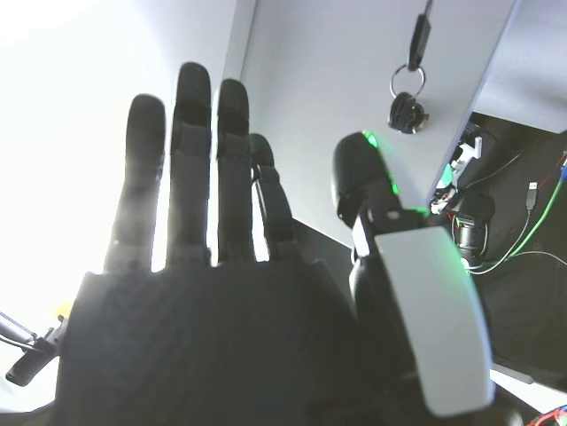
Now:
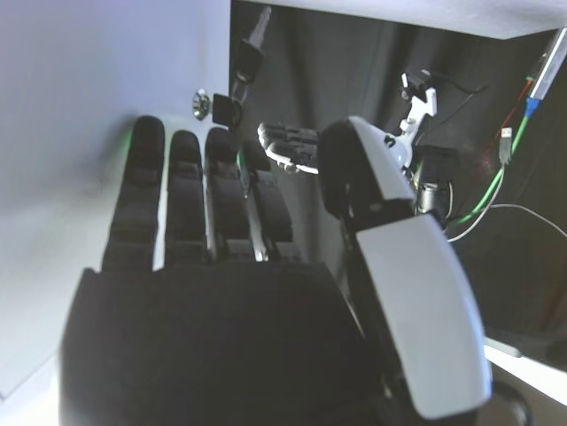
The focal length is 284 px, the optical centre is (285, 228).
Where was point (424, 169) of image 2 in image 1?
[464, 207]
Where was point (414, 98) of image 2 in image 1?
[465, 144]
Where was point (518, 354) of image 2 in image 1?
[531, 381]
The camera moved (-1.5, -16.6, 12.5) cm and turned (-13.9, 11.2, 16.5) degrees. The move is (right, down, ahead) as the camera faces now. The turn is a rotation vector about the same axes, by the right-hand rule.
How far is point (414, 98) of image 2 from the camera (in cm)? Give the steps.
Same point in image 1: (465, 144)
Lens distortion: too large to triangulate
Depth ≈ 35.2 cm
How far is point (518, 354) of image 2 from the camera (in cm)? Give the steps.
Same point in image 1: (531, 381)
Lens distortion: too large to triangulate
Depth ≈ 39.5 cm
